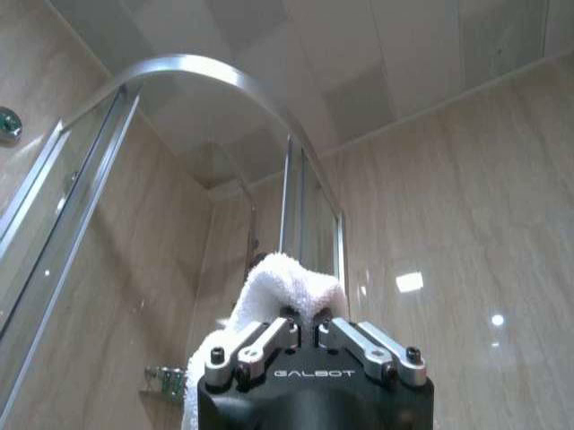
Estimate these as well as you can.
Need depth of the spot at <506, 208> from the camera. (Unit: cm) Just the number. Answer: 101.6
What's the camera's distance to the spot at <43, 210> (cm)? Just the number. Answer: 100.0
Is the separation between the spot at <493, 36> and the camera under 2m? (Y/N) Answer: Y
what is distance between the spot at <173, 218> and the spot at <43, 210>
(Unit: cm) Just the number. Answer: 59.9
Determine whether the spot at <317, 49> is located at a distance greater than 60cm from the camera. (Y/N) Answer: Y
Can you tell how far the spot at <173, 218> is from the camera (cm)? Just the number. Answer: 155.1
